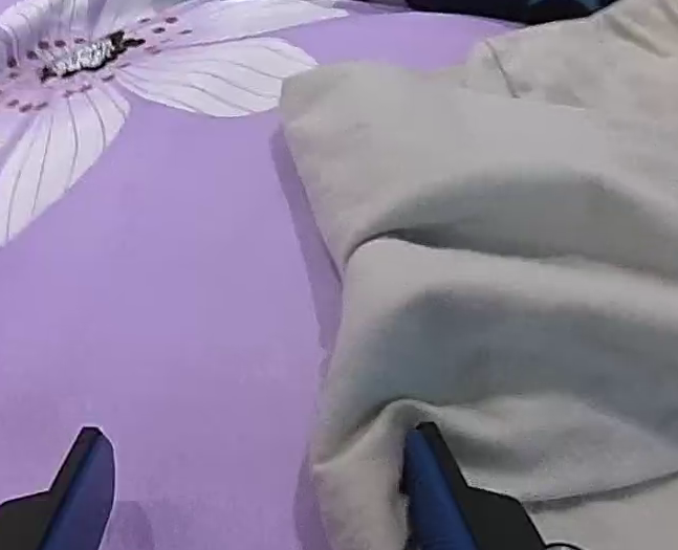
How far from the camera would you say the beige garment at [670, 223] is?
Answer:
Somewhere near 14.1 cm.
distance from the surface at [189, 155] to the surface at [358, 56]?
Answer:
They're about 8.7 cm apart.
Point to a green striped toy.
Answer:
I can't answer that: there isn't a green striped toy in the photo.
